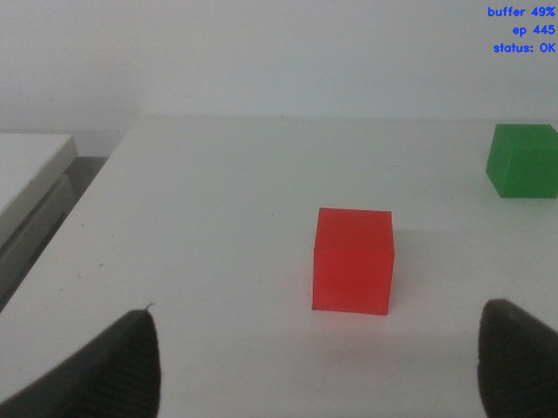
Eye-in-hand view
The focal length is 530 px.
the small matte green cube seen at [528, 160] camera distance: 45.2 centimetres.
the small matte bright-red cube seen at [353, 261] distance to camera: 32.7 centimetres.
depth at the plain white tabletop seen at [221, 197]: 48.0 centimetres.
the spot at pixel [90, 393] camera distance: 8.6 centimetres.
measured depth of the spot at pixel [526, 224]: 44.2 centimetres.
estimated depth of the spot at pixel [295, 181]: 50.4 centimetres.
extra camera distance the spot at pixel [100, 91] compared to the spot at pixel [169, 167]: 9.6 centimetres.
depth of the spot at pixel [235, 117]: 64.0 centimetres.
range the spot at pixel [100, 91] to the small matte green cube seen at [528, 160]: 47.1 centimetres.
